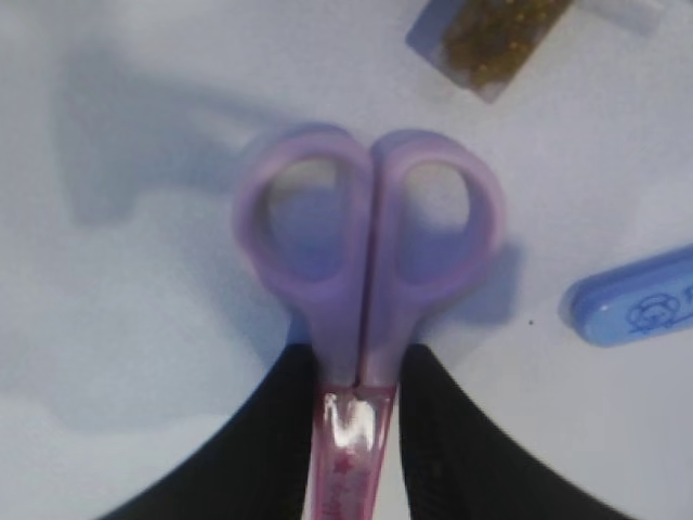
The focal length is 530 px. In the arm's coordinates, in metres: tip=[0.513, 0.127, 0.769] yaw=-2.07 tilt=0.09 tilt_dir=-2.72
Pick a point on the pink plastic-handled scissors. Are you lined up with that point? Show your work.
Pink plastic-handled scissors: pixel (362, 311)
Where the gripper would land: (357, 391)
Error right in the image ≈ 0.000 m
Error up in the image ≈ 0.021 m
Image right, in the arm's axes = (cos(yaw), sin(yaw)) = (cos(-2.07), sin(-2.07)) = (-0.479, -0.878)
Image up, in the arm's axes = (-sin(yaw), cos(yaw)) = (0.878, -0.479)
Move = error right × image right + error up × image up = 0.000 × (-0.479, -0.878) + 0.021 × (0.878, -0.479) = (0.018, -0.010) m
New position = tip + move = (0.513, 0.127) + (0.018, -0.010) = (0.531, 0.117) m
Length of the move = √(0.018² + (-0.010)²) = 0.021 m
Lined up (within 0.02 m)? 0.021 ≥ 0.02, so no
